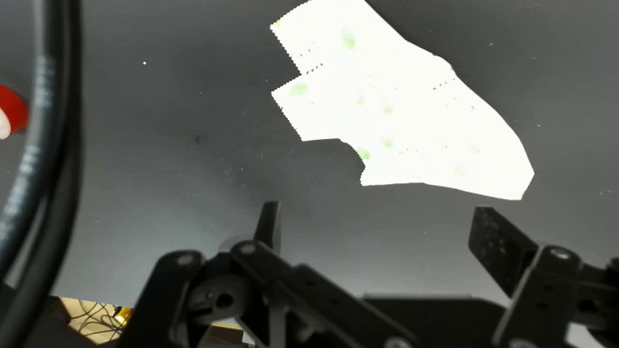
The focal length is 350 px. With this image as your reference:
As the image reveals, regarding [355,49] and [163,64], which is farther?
[163,64]

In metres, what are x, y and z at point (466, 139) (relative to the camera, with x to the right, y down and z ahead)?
(0.142, -0.033, 0.325)

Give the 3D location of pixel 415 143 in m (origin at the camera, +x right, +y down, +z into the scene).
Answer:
(0.097, -0.030, 0.333)

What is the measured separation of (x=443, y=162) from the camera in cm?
34.1

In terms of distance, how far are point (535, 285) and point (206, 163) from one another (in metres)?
0.336

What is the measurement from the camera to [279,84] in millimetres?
316

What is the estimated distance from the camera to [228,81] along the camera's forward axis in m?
0.320

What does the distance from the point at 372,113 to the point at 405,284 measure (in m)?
0.245

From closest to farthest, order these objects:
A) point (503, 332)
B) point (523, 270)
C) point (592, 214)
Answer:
point (503, 332) < point (523, 270) < point (592, 214)

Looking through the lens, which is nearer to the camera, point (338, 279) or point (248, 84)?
point (248, 84)

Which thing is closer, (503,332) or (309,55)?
(503,332)

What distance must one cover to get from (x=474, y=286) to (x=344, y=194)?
0.689 ft

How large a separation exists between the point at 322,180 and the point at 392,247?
12.3 cm

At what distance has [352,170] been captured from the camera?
36.0 cm

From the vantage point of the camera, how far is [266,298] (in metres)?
0.099

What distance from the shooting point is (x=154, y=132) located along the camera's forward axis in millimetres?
363

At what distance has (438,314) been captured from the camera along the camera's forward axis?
89mm

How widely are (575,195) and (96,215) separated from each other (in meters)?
0.543

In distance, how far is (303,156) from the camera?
357mm

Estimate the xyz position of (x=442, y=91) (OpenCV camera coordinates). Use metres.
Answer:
(0.111, -0.072, 0.301)

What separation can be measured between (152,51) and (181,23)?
0.040m

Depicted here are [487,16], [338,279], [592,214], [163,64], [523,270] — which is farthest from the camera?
[338,279]

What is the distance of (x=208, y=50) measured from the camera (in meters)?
0.306
